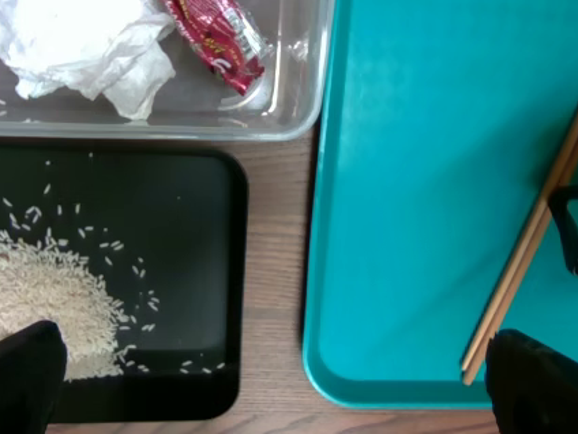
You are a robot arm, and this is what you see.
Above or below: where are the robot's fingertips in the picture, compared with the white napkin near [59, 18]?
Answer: Below
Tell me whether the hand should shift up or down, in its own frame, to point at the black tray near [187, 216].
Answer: Down
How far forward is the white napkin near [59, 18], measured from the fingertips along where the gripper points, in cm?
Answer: 18.6 centimetres
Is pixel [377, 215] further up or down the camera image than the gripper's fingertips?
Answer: Up
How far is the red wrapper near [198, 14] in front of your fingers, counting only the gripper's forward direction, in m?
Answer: 0.209 metres
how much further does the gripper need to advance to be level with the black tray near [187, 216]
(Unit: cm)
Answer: 20.5 centimetres
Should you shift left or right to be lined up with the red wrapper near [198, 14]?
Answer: Left
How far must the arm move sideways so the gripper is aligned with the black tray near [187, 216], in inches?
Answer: Left: 2.5 inches
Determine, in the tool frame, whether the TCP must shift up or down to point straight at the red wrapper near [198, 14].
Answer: Up
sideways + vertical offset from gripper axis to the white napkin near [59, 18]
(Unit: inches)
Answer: Left: 4.7 inches / up: 2.0 inches
